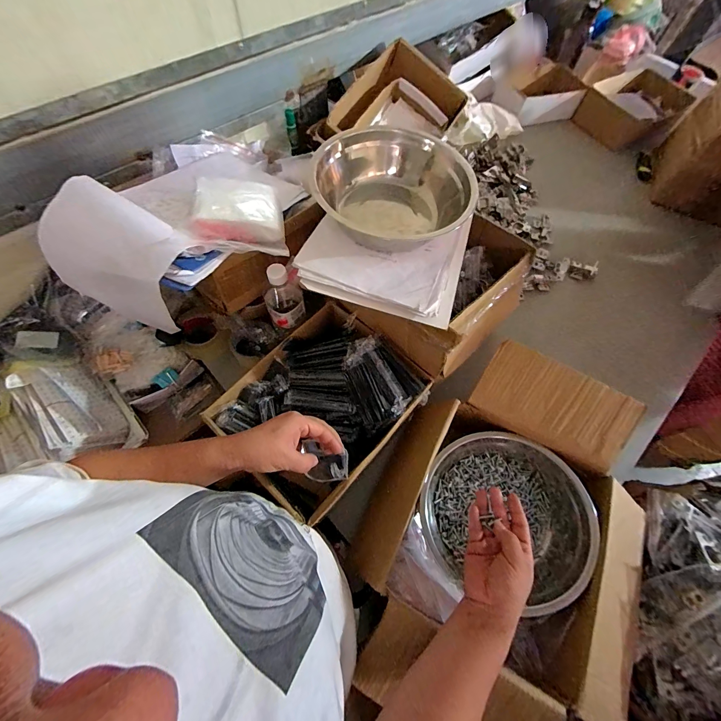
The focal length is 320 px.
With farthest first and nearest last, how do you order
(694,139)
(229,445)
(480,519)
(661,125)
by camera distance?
(661,125), (694,139), (480,519), (229,445)

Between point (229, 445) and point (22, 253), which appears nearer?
point (229, 445)

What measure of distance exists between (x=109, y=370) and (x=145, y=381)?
0.068 meters

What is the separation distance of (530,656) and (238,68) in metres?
1.048

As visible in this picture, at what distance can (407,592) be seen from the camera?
479mm

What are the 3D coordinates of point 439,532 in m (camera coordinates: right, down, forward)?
(0.132, 0.286, 0.539)

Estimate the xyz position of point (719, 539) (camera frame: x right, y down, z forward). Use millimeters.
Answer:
(561, 280, 507)

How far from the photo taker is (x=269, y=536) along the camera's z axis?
345 millimetres

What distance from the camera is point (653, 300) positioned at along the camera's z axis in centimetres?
79.9

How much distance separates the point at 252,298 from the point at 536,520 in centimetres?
62.3

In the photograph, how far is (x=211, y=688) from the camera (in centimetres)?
20.4

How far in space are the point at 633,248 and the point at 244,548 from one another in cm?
114.6

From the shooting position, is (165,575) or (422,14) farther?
(422,14)

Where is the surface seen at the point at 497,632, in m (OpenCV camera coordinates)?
(0.154, 0.305, 0.364)

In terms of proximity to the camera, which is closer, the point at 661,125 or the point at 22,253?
the point at 22,253

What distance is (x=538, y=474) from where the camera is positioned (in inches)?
22.51

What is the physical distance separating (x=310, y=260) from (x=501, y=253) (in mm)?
385

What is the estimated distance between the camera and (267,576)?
28.6 centimetres

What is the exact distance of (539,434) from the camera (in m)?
0.526

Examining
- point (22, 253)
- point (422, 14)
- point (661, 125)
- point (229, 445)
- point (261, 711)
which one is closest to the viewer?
point (261, 711)

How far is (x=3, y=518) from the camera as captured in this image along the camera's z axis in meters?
0.220

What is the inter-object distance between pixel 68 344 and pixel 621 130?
165.6 cm

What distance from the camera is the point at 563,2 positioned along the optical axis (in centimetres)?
129.3
